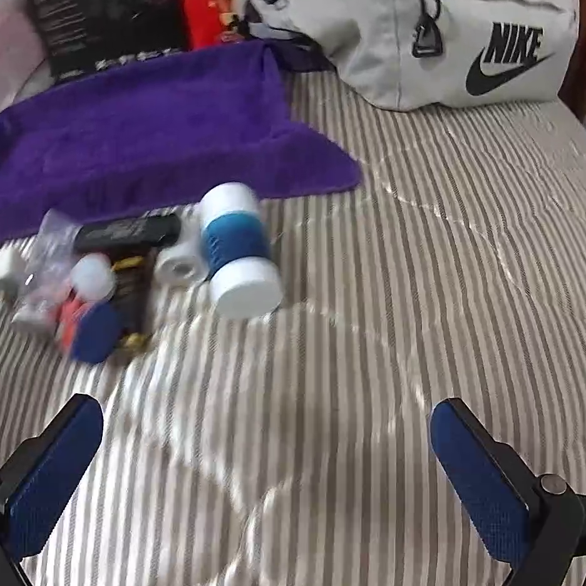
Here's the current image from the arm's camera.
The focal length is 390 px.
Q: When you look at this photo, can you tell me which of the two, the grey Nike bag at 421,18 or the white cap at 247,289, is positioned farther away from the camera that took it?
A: The grey Nike bag
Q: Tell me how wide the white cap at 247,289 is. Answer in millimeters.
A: 36 millimeters
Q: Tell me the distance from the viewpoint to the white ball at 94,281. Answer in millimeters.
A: 202 millimeters
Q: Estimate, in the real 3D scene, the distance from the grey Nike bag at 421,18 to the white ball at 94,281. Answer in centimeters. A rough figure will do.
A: 31 centimeters
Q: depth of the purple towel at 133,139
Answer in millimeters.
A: 319 millimeters
